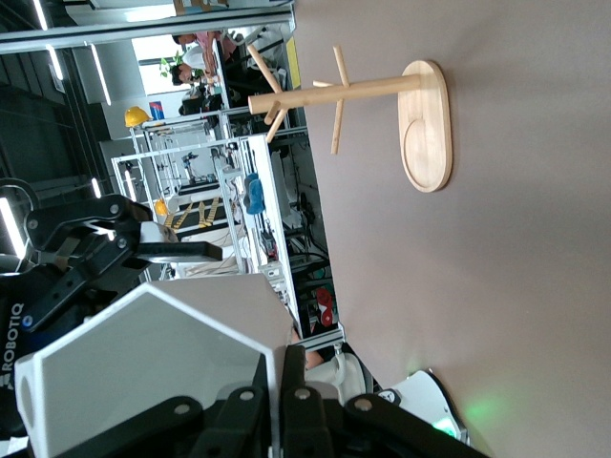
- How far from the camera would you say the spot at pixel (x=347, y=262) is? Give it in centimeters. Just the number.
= 121.3
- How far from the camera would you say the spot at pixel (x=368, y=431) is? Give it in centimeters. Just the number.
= 10.1
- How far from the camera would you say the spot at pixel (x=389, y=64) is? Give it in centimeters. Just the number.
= 70.5
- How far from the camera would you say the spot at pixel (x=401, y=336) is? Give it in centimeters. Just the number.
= 92.1
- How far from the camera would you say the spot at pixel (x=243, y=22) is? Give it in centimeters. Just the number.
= 119.7
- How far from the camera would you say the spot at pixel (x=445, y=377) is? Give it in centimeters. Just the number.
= 75.5
